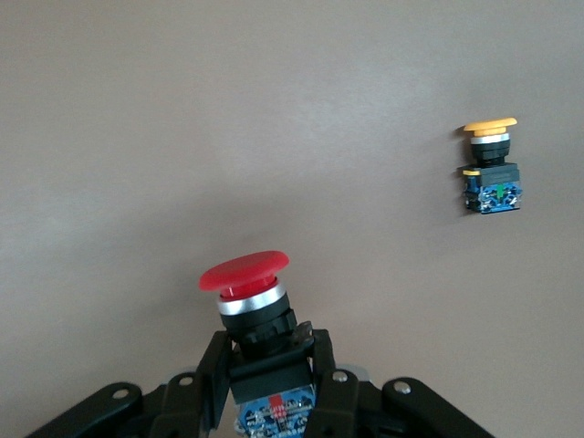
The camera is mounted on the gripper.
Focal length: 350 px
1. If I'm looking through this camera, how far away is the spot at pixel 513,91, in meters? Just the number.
0.309
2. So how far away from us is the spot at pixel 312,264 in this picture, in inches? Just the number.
13.0
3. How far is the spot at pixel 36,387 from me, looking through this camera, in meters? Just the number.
0.344
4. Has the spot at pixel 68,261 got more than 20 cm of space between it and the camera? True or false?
true
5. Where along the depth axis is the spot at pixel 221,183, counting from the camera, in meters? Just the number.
0.317
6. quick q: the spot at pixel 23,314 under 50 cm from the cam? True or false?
true
